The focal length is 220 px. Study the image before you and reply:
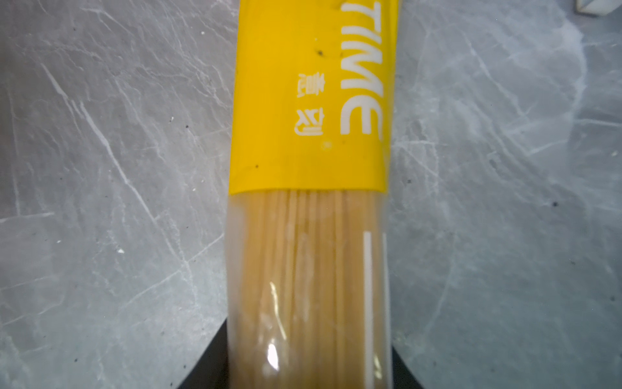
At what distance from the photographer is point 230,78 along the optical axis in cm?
12.4

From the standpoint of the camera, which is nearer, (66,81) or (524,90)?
(524,90)

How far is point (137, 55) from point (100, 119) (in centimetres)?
4.3

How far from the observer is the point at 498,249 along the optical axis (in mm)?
98

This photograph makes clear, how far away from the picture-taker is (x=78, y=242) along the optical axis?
11.5 centimetres

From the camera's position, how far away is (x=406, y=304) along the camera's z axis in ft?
0.32

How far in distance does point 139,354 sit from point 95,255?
52 millimetres

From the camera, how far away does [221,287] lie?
0.10 metres

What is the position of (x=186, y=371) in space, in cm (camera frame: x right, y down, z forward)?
(-5.5, 7.8, 10.0)

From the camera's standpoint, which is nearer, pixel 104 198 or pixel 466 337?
pixel 466 337

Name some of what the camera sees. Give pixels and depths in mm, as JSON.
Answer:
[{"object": "yellow package", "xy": [306, 134], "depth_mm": 74}]

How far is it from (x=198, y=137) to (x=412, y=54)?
0.12m

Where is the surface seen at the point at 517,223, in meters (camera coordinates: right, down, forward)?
(0.098, 0.014, 0.100)

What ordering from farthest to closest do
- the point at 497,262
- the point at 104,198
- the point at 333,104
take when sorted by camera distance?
the point at 104,198
the point at 497,262
the point at 333,104

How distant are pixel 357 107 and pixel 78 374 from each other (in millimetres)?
170

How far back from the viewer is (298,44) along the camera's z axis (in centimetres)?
8.1

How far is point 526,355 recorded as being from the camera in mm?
91

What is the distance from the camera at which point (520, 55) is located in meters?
0.11
